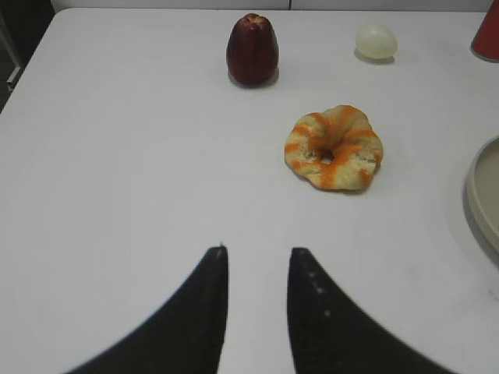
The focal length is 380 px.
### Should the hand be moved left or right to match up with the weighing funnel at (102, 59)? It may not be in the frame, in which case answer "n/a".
n/a

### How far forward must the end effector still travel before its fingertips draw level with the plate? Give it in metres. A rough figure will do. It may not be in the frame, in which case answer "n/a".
About 0.25 meters.

